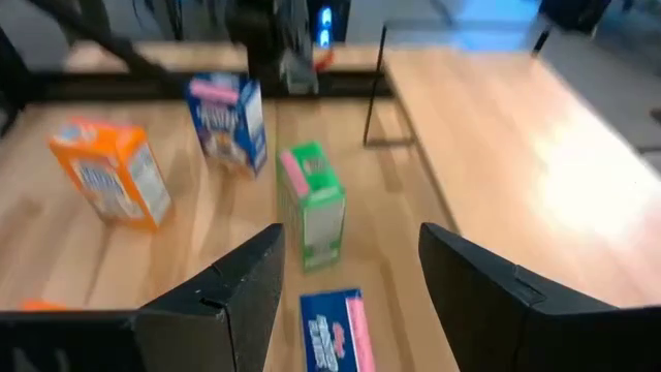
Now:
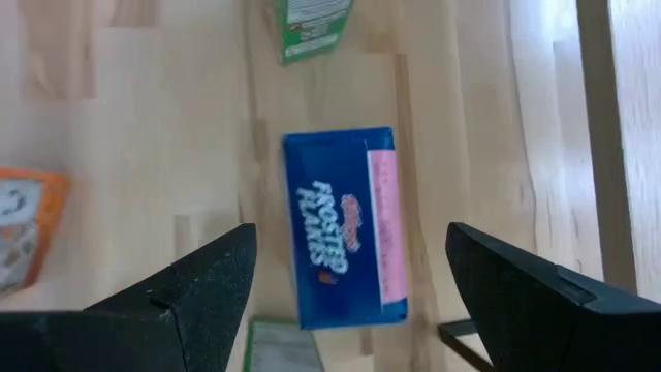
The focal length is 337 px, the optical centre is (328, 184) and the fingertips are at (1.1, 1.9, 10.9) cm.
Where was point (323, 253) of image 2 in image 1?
[323, 359]
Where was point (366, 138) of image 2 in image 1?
[345, 293]
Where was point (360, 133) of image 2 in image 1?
[342, 292]
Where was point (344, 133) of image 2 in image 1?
[333, 293]
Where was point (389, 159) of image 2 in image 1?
[359, 304]
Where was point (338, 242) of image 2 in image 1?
[332, 351]
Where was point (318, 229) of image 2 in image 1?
[320, 345]
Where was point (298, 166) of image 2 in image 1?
[309, 309]
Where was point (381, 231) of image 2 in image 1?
[357, 345]
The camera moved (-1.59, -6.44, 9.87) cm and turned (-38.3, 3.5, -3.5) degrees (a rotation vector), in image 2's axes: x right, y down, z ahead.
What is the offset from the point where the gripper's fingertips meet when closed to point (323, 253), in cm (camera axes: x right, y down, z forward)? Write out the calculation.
Same point in image 1: (323, 359)
Lens distortion: small
With the camera's turn undone = (323, 359) rotated by (38.3, -3.5, 3.5) degrees = (300, 118)
Shift in y = 118 - 253 = -135 px
Pixels from centre = 118 - 184 = -66 px
Depth = (focal length * move down - pixels from centre * move ahead) / shift = (337 * (-6.44) - (-66) * 9.87) / (-135) = (-2170.28 - (-651.42)) / (-135) = -1518.86 / (-135) = 11.3 cm
Right of the camera = (x - centre x) * depth / focal length = (323 - 328) * 11.3 / 337 = -0.2 cm
Down from the camera = (y - centre y) * depth / focal length = (253 - 184) * 11.3 / 337 = 2.3 cm
Offset = (right, down, depth) - fingertips = (-0.2, 2.3, 11.3) - (1.1, 1.9, 10.9) = (-1.3, 0.4, 0.4) cm
Would the fingertips close on that exact spot? yes
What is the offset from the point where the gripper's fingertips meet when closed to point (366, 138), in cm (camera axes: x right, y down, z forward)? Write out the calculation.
Same point in image 1: (345, 293)
Lens distortion: small
With the camera's turn undone = (345, 293) rotated by (38.3, -3.5, 3.5) degrees = (324, 59)
Shift in y = 59 - 138 = -79 px
Pixels from centre = 59 - 184 = -125 px
Depth = (focal length * move down - pixels from centre * move ahead) / shift = (337 * (-6.44) - (-125) * 9.87) / (-79) = (-2170.28 - (-1233.75)) / (-79) = -936.53 / (-79) = 11.9 cm
Right of the camera = (x - centre x) * depth / focal length = (366 - 328) * 11.9 / 337 = 1.3 cm
Down from the camera = (y - centre y) * depth / focal length = (138 - 184) * 11.9 / 337 = -1.6 cm
Offset = (right, down, depth) - fingertips = (1.3, -1.6, 11.9) - (1.1, 1.9, 10.9) = (0.2, -3.5, 1.0) cm
Would the fingertips close on that exact spot? no
